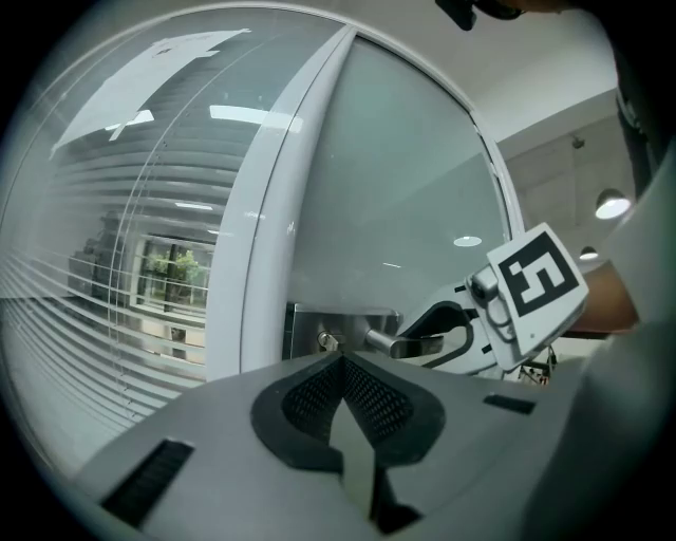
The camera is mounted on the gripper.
Can you tell how far the lever seen at <407, 343> is from the camera in mm?
about 174 millimeters
Give me the range from the camera to the surface at <396, 316>. [mm]
about 234 millimeters
So which is further, the surface at <457, 305> or the surface at <233, 262>?
the surface at <457, 305>
How far is the surface at <232, 248> from me, looking through this camera in mm?
about 123 millimeters
